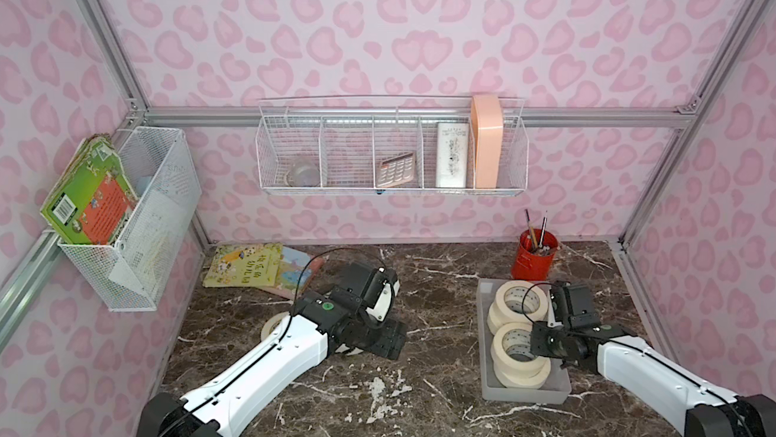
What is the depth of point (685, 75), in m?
0.927
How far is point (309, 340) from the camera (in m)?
0.550
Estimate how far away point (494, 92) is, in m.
0.952
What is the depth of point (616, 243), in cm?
125.7
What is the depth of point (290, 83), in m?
0.939
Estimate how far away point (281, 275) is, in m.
1.151
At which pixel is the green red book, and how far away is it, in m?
(92, 199), 0.733 m
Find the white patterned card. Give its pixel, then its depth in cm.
(451, 137), 93.7 cm
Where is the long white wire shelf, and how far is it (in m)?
(434, 145), 0.956 m
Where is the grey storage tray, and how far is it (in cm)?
(557, 386), 95.2 cm
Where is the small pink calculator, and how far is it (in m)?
(396, 170), 0.962 m
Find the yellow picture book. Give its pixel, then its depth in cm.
(234, 265), 117.9 cm
